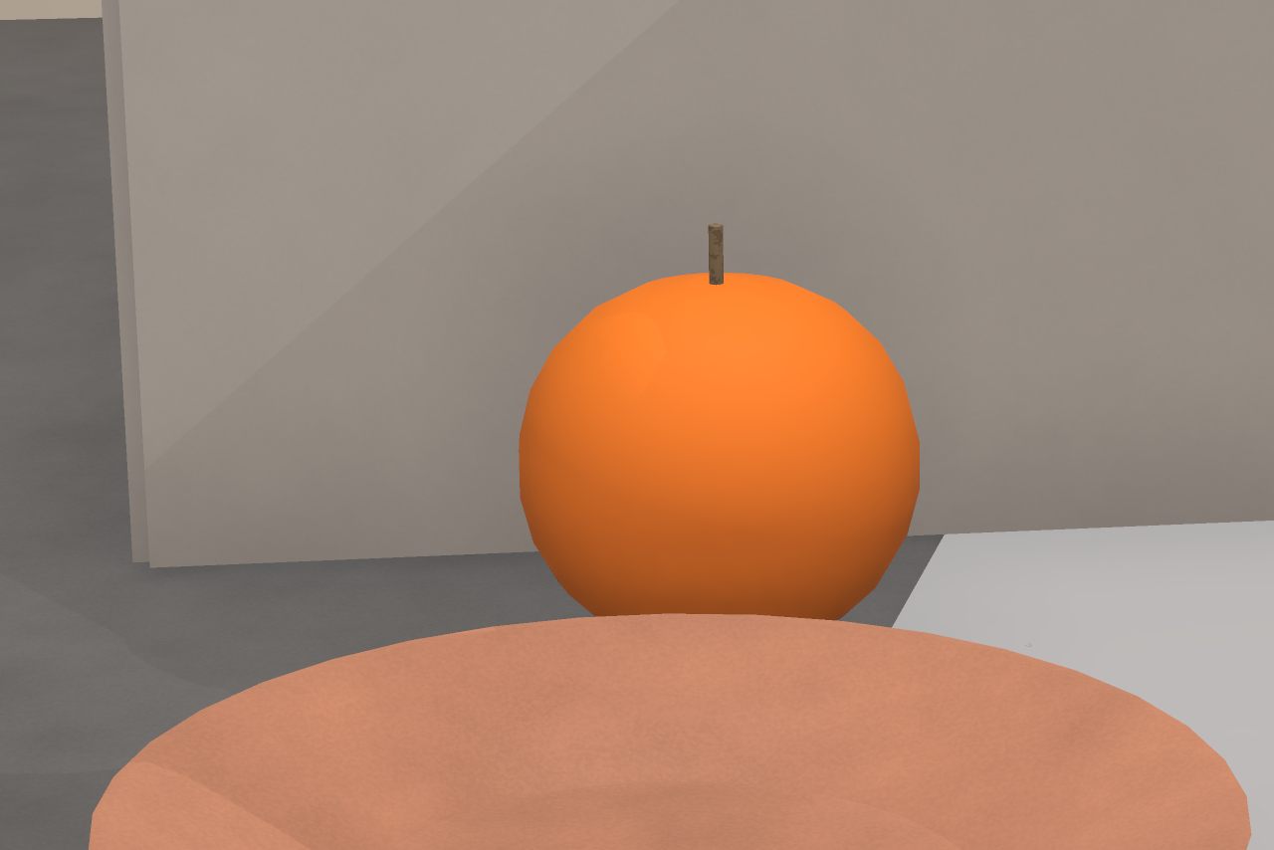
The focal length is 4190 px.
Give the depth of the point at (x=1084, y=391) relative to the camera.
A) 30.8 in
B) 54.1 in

A) 30.8 in

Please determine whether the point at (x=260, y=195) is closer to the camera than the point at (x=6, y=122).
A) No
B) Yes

B) Yes

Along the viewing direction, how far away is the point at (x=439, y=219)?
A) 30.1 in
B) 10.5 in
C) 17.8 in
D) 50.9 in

A) 30.1 in

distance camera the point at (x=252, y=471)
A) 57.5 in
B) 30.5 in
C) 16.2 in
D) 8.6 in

B) 30.5 in

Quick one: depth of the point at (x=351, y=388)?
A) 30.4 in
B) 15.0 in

A) 30.4 in

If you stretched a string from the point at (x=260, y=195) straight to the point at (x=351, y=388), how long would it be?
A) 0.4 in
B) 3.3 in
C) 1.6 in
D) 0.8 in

C) 1.6 in

